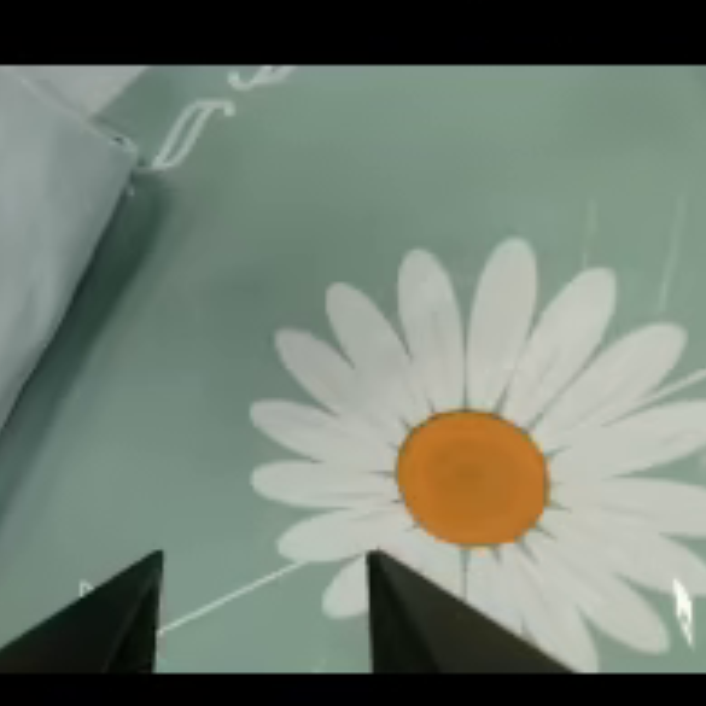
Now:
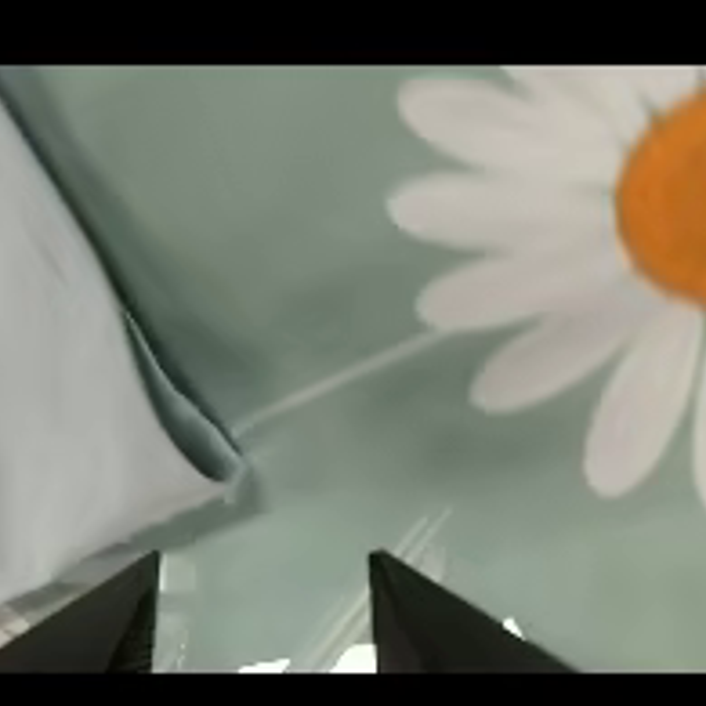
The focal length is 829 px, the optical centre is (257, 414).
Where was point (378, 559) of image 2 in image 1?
on the gripper
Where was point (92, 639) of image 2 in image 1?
on the gripper
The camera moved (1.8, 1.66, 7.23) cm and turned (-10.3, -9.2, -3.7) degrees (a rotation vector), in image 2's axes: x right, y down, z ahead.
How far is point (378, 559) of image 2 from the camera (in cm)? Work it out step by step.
Same point in image 1: it moves with the camera, so can't triangulate
Depth by eye: about 18.9 cm
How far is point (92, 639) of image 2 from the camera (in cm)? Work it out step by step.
Same point in image 1: it moves with the camera, so can't triangulate
Depth by eye: about 14.2 cm
